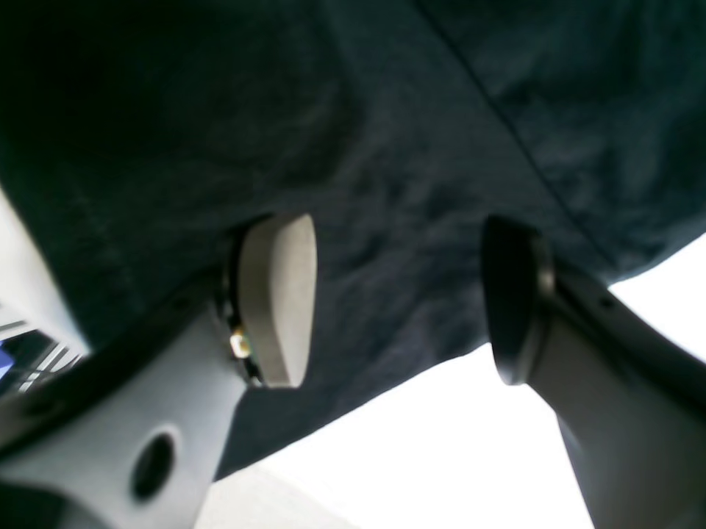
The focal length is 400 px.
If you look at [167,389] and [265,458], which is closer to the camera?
[167,389]

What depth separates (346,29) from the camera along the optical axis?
0.460 ft

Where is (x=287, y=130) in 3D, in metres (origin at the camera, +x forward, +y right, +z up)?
(0.136, -0.021, 0.044)

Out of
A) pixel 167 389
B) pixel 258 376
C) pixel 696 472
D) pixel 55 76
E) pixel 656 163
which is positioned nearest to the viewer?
pixel 696 472

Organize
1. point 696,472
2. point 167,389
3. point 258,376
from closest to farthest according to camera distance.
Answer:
point 696,472, point 167,389, point 258,376

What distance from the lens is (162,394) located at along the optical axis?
2.73 inches

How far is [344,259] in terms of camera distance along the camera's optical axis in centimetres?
14.2

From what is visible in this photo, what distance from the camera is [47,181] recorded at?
4.84 inches

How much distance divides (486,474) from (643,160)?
0.514ft

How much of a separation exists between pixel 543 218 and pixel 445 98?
63 millimetres

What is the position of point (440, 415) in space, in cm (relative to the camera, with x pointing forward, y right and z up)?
(15.5, 3.5, -5.9)

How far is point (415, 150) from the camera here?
147mm

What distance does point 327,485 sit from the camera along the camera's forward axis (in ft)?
0.480

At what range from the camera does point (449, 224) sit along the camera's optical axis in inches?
5.92

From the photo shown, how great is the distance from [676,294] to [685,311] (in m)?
0.011

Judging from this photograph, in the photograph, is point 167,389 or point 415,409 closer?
point 167,389

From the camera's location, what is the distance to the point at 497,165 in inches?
6.09

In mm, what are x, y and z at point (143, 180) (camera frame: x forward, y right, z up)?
(128, -62, 25)

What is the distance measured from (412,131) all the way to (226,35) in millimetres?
68

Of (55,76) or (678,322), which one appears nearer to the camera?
(55,76)

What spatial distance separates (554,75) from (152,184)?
6.19 inches

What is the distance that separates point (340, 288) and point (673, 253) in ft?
0.525

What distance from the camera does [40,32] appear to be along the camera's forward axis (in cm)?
12.0
